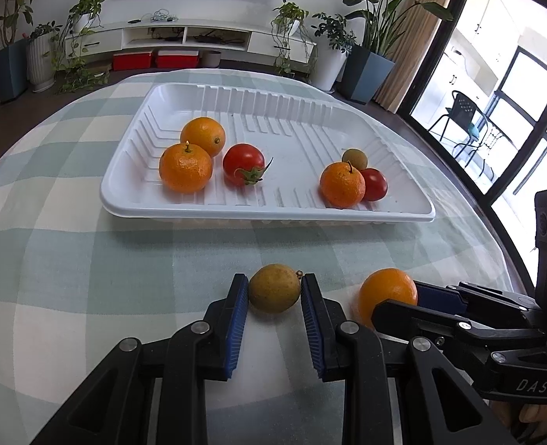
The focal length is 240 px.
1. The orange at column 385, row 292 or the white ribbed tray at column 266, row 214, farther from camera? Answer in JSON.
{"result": "white ribbed tray"}
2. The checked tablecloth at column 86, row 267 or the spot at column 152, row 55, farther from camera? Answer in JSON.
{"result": "spot at column 152, row 55"}
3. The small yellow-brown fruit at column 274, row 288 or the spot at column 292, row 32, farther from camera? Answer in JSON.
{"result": "spot at column 292, row 32"}
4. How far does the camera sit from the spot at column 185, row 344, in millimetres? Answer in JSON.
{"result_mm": 68}
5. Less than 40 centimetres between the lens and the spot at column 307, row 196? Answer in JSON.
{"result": true}
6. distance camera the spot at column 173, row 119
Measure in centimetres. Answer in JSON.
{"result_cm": 25.4}
